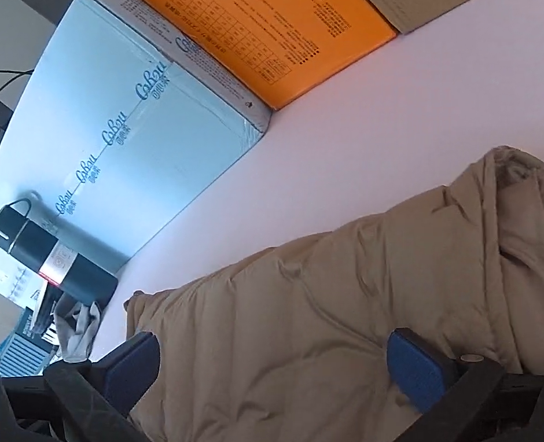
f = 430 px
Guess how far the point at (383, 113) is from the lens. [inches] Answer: ~12.6 in
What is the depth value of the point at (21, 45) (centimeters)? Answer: ~280.3 cm
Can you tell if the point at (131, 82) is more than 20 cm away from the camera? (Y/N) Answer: Y
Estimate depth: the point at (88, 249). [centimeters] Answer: ~67.1 cm
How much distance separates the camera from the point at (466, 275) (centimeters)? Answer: ~12.4 cm
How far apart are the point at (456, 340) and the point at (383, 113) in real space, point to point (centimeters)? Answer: ~23.7 cm
